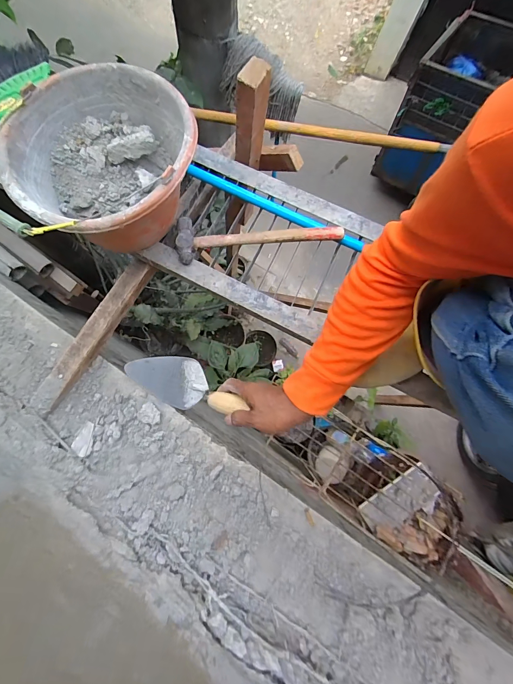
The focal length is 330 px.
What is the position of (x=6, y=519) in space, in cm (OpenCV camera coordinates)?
(-29.5, 19.6, 40.1)

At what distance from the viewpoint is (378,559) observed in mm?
662

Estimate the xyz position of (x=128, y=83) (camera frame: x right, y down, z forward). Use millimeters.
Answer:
(-206, -414, 435)

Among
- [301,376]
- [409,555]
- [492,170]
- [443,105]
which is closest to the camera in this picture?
[492,170]

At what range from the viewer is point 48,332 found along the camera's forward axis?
639 millimetres

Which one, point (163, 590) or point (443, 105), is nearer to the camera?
point (163, 590)

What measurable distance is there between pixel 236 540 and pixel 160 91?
72.2 centimetres

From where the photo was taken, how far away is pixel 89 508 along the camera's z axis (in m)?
0.52

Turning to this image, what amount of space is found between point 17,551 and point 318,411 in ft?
1.25

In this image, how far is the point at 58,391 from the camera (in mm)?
584

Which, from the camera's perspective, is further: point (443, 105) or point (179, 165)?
point (443, 105)

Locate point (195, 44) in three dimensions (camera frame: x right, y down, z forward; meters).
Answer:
(-0.239, -1.166, 1.059)

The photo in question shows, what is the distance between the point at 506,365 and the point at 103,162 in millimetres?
573

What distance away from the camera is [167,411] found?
2.126 ft

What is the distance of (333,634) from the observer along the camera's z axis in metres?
0.60

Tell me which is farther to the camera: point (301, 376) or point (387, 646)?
point (387, 646)

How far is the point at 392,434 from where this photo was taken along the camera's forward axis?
1890 millimetres

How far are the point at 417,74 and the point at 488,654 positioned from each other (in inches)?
103.01

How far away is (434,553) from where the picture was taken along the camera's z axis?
1278 mm

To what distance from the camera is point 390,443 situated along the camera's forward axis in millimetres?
1896

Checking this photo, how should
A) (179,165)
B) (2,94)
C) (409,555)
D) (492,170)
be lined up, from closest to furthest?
(492,170), (179,165), (2,94), (409,555)

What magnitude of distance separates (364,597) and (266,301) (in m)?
0.49

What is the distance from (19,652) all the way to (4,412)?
33.8 centimetres
